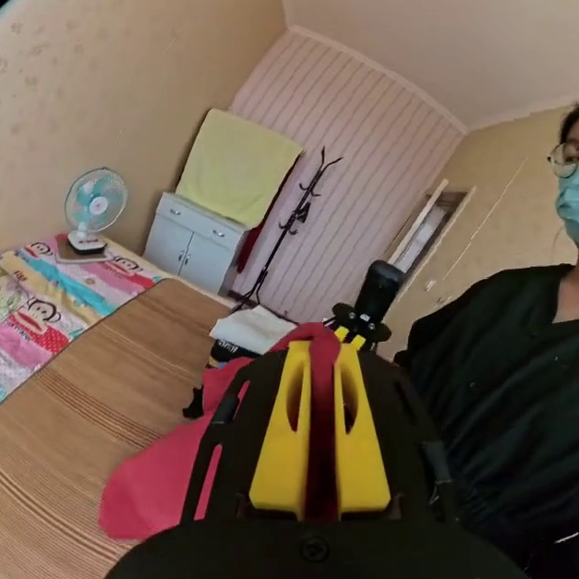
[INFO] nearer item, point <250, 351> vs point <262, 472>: point <262, 472>
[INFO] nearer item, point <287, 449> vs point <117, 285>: point <287, 449>
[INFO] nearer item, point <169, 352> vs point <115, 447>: point <115, 447>
